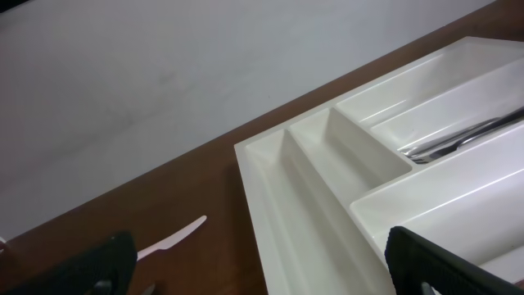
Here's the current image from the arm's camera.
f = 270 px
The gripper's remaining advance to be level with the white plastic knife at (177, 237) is 222 millimetres.
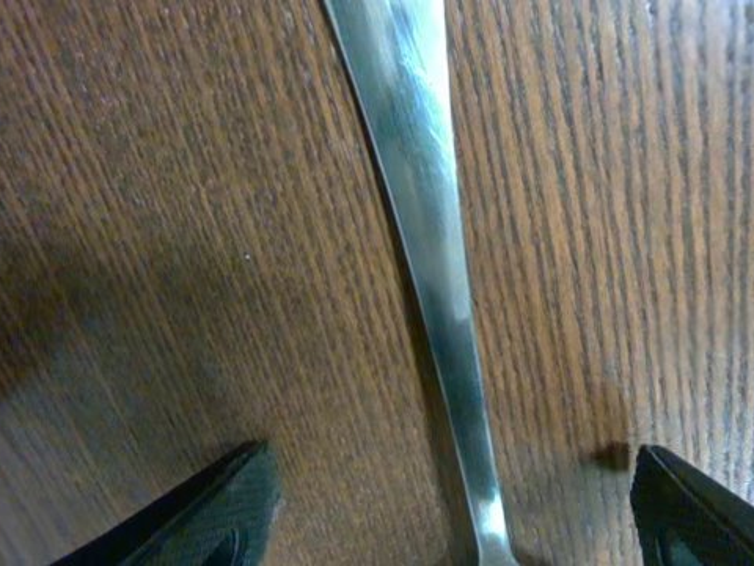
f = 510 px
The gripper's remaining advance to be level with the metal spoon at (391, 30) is 11 millimetres.
